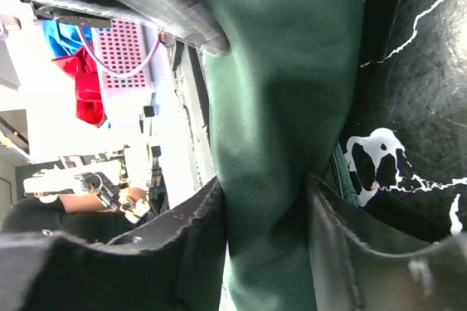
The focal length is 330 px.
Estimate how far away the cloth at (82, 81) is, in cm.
70.4
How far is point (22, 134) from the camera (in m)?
3.964
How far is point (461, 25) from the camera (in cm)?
7.8
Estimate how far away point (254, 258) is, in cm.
13.0
